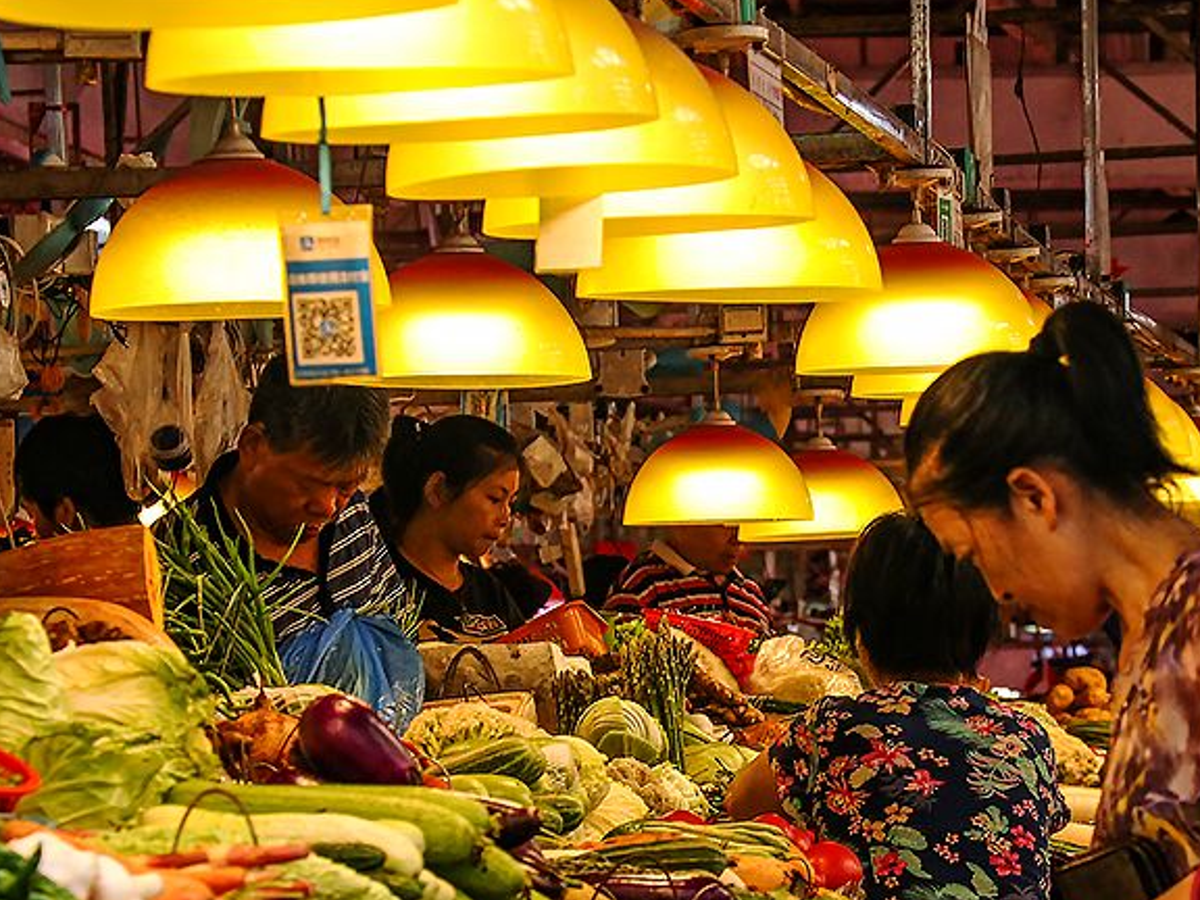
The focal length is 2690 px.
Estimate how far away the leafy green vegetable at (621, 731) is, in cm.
618.0
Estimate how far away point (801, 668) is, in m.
7.945
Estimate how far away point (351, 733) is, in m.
3.678
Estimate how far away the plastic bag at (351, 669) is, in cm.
506.6
